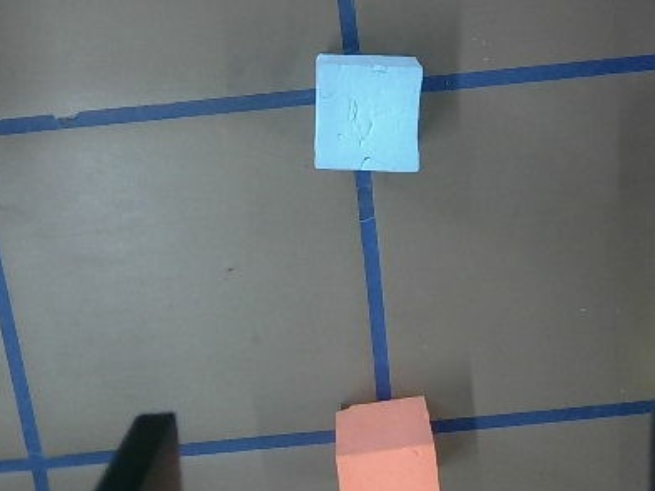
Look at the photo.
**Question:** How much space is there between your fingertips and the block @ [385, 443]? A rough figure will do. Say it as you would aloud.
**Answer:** Thirty-five centimetres

